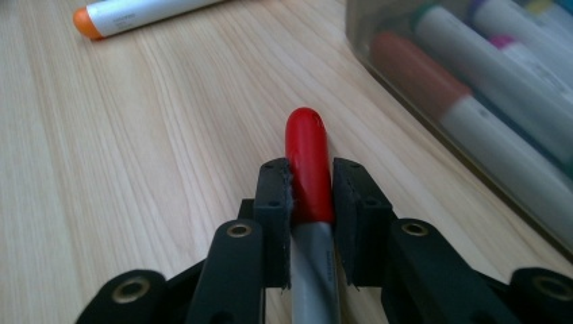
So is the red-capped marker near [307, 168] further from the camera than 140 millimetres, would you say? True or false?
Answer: false
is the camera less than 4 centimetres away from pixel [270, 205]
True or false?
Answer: false
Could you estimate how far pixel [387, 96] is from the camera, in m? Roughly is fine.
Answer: 0.13 metres
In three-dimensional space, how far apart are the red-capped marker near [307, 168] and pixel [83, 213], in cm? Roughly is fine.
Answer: 9 centimetres
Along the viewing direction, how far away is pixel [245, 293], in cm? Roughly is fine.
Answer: 5 centimetres
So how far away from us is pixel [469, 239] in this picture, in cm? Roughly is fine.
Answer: 11 centimetres
